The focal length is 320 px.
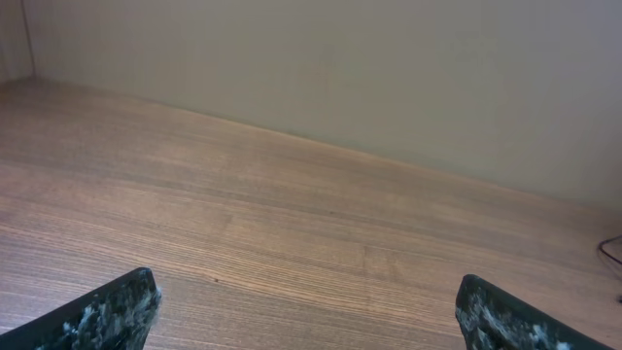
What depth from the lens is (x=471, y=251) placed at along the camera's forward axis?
1.413 ft

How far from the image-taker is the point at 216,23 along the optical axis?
55.3cm

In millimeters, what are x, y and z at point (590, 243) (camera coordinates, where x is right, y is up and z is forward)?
(470, -114, 526)

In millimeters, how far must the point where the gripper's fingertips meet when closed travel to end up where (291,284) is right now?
232

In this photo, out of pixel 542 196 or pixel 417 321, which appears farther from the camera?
pixel 542 196

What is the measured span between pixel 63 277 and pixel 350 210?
326 mm

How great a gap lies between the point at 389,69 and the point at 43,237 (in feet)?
1.79

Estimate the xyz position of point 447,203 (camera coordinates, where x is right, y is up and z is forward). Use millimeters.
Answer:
(230, -47, 533)

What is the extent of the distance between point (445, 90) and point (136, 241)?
0.55 metres

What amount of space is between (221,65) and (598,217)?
31.40 inches

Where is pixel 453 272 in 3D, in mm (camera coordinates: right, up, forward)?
(174, -119, 384)

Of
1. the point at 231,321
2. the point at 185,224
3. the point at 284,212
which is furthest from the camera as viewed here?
the point at 284,212

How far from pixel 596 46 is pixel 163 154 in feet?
2.39

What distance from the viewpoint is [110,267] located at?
11.17 inches

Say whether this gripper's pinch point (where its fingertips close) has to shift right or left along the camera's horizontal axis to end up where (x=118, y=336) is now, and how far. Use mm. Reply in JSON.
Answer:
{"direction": "left", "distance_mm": 48}

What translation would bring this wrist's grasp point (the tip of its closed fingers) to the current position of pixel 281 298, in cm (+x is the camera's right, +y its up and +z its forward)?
(-2.8, -8.3, 20.2)

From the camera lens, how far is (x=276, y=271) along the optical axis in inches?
12.75

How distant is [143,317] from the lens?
87 mm

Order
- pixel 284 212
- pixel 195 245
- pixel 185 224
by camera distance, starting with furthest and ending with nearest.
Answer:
pixel 284 212 → pixel 185 224 → pixel 195 245

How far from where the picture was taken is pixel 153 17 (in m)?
0.55

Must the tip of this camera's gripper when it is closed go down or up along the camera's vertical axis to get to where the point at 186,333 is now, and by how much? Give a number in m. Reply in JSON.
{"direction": "down", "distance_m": 0.092}

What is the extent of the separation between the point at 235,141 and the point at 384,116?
287 millimetres

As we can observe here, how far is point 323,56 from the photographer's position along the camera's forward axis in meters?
0.57

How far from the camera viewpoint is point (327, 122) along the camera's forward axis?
24.76 inches

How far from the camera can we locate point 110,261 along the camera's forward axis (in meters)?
0.29

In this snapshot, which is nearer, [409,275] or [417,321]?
[417,321]
